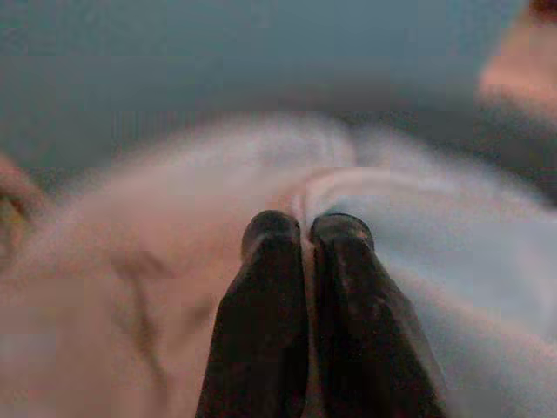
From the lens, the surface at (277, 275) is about 2.6 inches away.
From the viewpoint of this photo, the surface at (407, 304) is 2.6 inches away.
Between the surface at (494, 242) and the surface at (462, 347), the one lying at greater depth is the surface at (494, 242).
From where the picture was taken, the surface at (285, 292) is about 2.5 inches away.
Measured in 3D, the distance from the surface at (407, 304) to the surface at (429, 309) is 0.7 inches.
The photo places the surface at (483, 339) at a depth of 3.0 inches.
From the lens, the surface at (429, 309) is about 3.1 inches away.
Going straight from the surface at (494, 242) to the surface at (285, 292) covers 2.9 inches.
